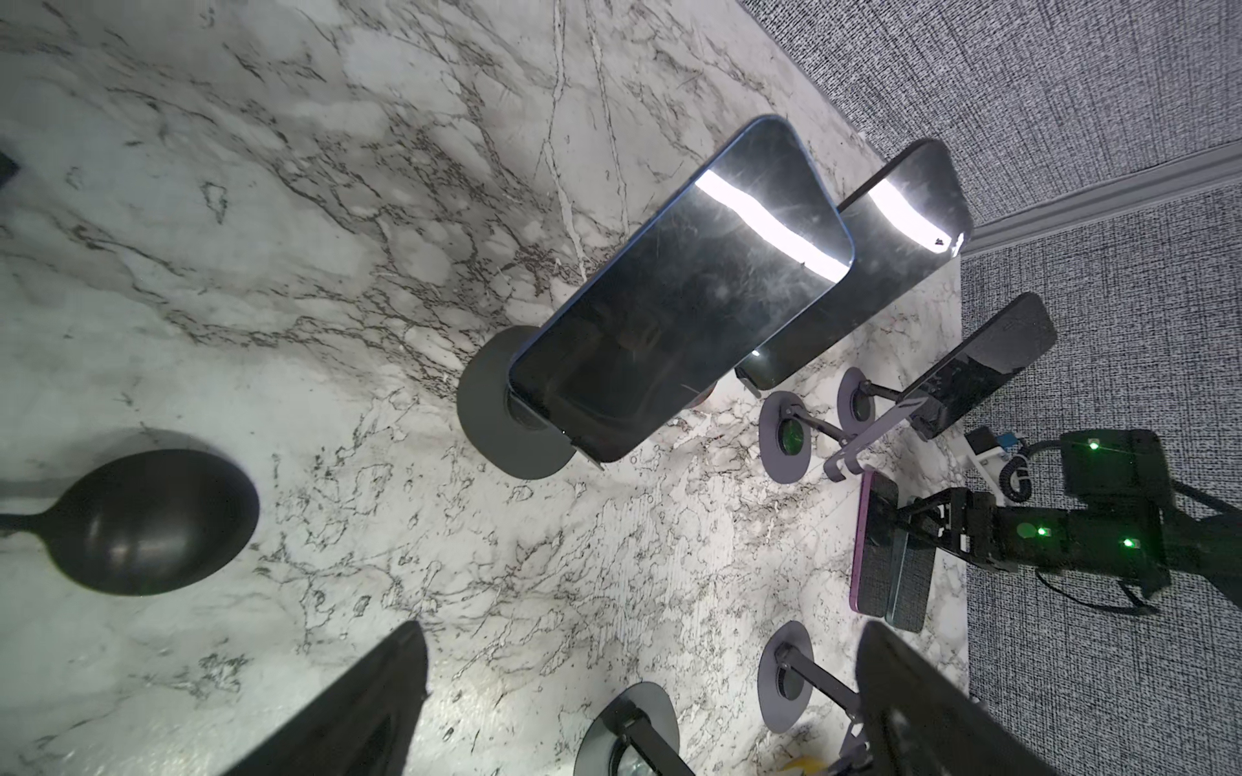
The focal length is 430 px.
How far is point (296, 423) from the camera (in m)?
0.190
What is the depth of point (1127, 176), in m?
0.631
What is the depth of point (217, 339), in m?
0.176
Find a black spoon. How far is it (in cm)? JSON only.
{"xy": [152, 521], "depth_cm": 15.1}
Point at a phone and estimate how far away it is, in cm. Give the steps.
Location: (744, 249)
Edges: (555, 426), (819, 178)
Size in the image = sqrt((819 - 555)^2 + (426 - 178)^2) = 362 px
Actual size: about 13.9 cm
Depth = focal length * actual size / size in the image = 430 * 13.9 / 362 = 16.5 cm
